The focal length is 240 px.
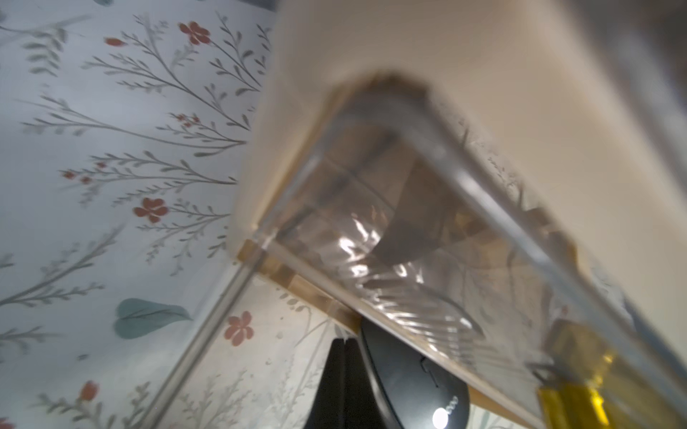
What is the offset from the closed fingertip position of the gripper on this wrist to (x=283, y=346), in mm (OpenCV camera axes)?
(-37, 27, 55)

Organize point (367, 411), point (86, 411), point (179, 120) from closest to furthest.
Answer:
point (367, 411), point (86, 411), point (179, 120)

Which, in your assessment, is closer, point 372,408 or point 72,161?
point 372,408

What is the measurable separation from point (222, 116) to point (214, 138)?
1.8 cm

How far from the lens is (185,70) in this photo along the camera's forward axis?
0.535 feet

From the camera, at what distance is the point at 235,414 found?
131 mm

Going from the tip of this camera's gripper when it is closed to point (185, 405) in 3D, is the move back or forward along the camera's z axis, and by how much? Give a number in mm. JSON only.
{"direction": "forward", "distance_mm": 27}

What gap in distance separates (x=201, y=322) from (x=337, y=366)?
9.6 centimetres

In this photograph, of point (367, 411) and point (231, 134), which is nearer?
point (367, 411)

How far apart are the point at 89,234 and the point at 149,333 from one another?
56mm

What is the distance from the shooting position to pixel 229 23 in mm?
188

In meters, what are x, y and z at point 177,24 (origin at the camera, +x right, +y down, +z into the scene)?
(-0.116, -0.124, 0.168)

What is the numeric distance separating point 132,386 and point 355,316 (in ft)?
0.41

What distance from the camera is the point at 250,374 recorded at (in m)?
0.14

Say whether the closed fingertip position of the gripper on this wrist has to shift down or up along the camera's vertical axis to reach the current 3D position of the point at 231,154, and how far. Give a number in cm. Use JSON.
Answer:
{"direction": "up", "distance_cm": 8.8}

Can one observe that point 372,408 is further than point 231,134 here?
No

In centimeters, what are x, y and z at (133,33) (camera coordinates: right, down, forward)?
(-13.4, -10.8, 15.3)

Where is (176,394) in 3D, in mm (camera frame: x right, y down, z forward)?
(-84, 86, 122)

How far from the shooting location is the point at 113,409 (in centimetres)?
11.1

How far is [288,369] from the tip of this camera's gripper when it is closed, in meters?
0.07

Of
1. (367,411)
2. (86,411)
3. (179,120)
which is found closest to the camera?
(367,411)

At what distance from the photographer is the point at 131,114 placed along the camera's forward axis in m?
0.14

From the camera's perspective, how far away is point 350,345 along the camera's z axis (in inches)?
3.45

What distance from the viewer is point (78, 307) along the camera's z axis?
11.3 cm

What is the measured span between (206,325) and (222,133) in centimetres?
11.4

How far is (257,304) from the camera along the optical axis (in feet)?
0.49
